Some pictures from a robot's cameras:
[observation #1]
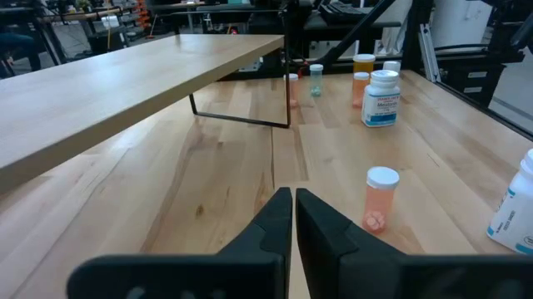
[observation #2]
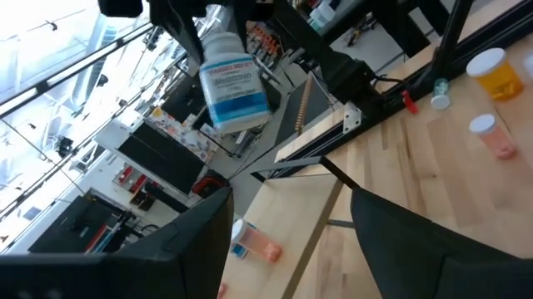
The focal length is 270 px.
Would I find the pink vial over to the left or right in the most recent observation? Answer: right
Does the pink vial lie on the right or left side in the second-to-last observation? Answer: right
